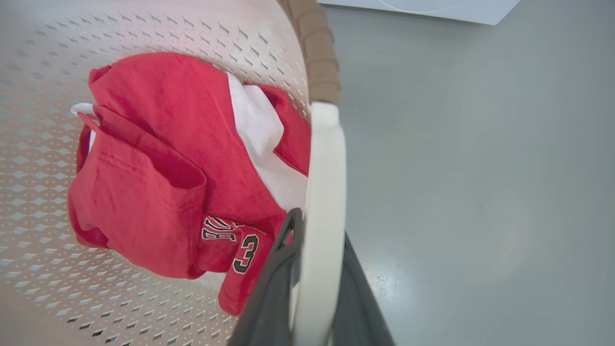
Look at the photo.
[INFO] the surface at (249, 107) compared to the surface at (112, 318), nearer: the surface at (249, 107)
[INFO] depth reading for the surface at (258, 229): 178 millimetres
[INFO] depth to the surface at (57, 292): 188 millimetres
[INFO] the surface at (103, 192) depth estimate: 173 millimetres
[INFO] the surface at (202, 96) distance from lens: 170 millimetres
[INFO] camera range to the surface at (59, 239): 213 millimetres
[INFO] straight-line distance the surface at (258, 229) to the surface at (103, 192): 120 millimetres
